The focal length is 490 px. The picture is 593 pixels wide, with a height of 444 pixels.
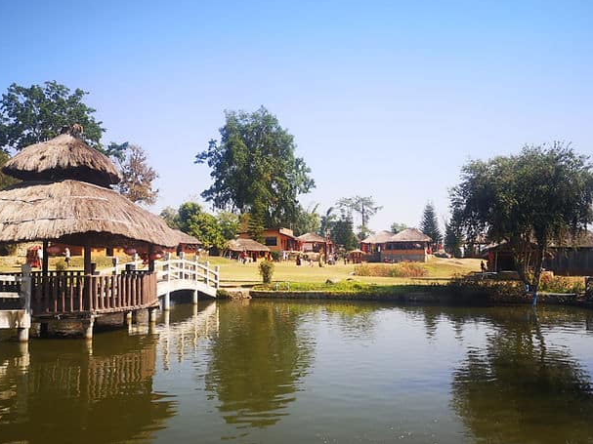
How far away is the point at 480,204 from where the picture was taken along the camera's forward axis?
30.6m

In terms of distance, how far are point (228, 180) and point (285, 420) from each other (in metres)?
61.0

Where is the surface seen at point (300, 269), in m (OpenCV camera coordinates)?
(0.37, 4.68, 47.83)

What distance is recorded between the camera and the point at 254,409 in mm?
9476

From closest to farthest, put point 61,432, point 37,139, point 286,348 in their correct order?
point 61,432, point 286,348, point 37,139

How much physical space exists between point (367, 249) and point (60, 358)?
63.6 metres

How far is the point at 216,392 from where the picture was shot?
10.5 m

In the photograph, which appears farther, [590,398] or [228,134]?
[228,134]

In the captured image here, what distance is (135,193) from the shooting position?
60902mm

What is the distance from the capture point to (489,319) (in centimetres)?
2292

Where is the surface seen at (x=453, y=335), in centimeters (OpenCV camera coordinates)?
(593, 428, 1856)

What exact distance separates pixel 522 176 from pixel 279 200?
4539 centimetres

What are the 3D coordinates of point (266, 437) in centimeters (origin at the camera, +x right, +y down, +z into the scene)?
(-50, 355, 798)

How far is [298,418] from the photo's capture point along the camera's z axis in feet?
29.5

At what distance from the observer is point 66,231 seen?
14413mm

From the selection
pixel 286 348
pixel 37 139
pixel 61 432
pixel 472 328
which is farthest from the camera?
pixel 37 139

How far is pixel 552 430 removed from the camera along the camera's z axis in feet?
27.9

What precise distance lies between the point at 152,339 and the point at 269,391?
7.92 meters

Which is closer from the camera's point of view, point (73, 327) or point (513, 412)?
point (513, 412)

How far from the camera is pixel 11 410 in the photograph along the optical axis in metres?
9.04

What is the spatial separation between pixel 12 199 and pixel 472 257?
65211 millimetres

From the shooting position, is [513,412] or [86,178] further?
[86,178]

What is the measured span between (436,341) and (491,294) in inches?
557
